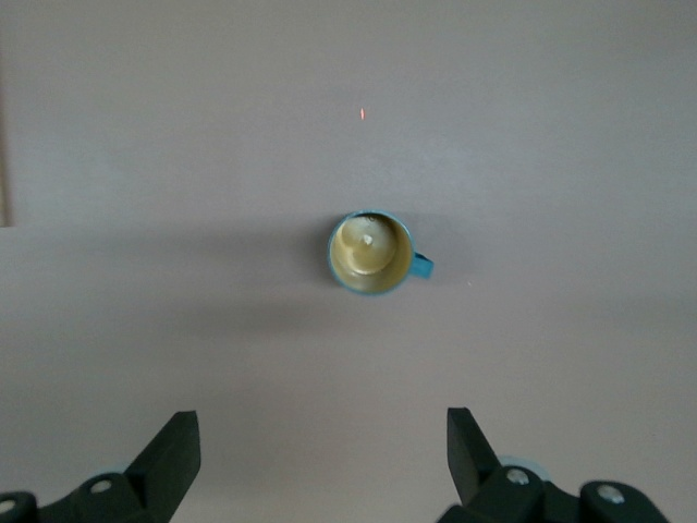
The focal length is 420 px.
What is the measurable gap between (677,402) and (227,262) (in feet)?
1.90

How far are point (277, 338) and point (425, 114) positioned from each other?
31.1 centimetres

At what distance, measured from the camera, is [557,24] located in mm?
457

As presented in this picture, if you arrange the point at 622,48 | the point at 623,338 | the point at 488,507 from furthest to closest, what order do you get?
the point at 623,338 → the point at 622,48 → the point at 488,507

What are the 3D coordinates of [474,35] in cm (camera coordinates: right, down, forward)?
(13.5, -25.0, 45.9)

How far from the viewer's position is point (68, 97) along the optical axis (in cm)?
47.0

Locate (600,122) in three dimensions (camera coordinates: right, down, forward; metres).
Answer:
(0.281, -0.159, 0.471)

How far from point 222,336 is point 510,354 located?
0.35 meters

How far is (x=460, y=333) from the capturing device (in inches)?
19.92

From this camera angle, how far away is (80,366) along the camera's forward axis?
514 millimetres

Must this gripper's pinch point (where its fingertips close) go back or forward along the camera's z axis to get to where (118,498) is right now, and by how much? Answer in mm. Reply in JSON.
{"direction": "back", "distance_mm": 65}

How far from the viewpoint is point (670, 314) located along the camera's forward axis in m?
0.50

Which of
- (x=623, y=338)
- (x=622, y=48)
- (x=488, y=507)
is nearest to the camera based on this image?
(x=488, y=507)

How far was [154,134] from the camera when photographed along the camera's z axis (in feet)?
1.56

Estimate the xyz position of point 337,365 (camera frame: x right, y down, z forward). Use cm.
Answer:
(-1.7, 12.4, 51.2)

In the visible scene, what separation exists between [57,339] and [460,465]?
1.789ft

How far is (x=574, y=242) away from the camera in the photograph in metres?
0.49

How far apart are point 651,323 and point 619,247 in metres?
0.10

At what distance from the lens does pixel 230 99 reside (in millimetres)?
470

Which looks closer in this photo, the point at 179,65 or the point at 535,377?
the point at 179,65

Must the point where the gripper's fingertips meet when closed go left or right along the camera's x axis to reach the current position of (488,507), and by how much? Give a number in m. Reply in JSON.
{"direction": "right", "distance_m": 0.041}

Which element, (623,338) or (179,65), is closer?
(179,65)

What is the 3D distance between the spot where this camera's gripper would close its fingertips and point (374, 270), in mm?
335

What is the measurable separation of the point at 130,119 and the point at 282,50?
189mm

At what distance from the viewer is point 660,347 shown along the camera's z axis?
50.7 centimetres

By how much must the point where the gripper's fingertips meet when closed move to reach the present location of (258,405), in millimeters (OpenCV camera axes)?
(-104, 117, 356)

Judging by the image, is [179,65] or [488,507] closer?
[488,507]
